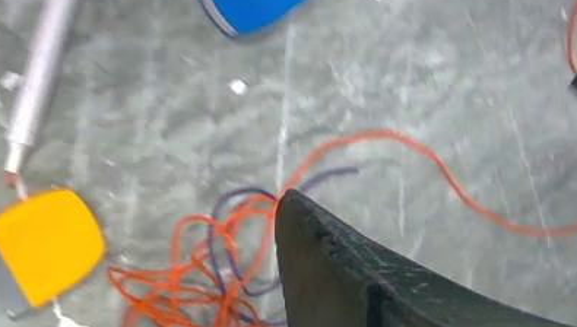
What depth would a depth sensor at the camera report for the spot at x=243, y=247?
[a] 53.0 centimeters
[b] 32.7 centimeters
b
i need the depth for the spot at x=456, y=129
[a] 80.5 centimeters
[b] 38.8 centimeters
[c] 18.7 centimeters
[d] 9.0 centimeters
b
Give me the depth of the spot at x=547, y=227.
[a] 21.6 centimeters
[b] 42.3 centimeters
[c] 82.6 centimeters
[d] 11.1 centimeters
b
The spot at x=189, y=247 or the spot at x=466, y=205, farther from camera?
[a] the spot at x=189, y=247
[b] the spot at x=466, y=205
b
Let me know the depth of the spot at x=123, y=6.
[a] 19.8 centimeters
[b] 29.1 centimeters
b
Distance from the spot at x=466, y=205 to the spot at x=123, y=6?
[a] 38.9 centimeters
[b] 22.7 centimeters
b
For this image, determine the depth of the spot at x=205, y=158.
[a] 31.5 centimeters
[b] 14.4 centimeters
a
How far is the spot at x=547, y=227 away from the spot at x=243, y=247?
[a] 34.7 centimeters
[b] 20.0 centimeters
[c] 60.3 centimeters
b
